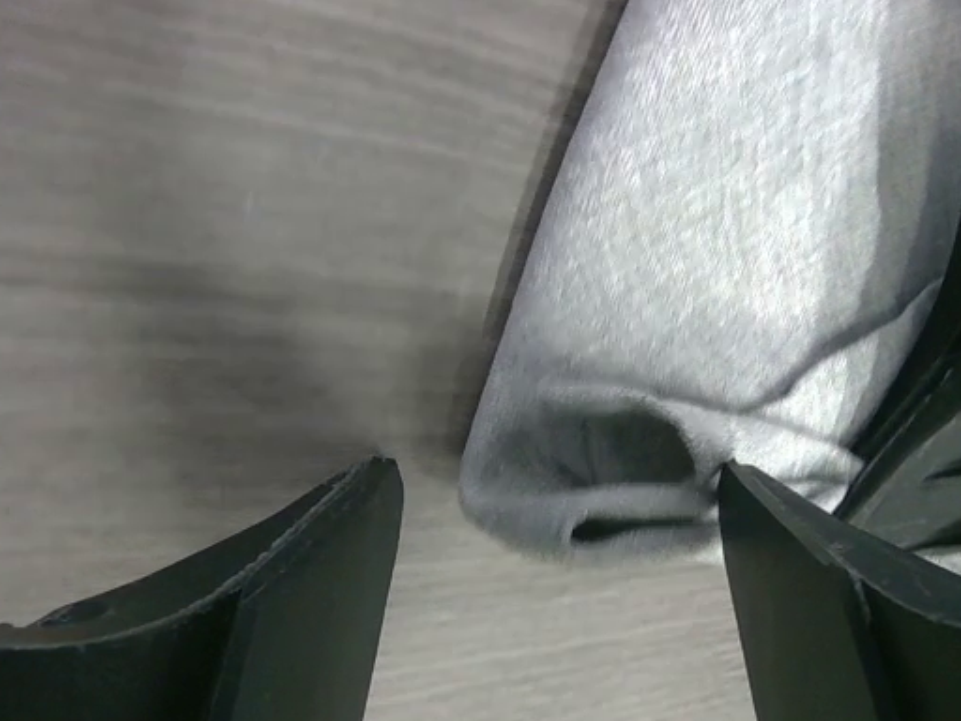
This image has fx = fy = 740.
The gap between the jaw tips and the cloth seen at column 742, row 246 is about 7.9 cm.
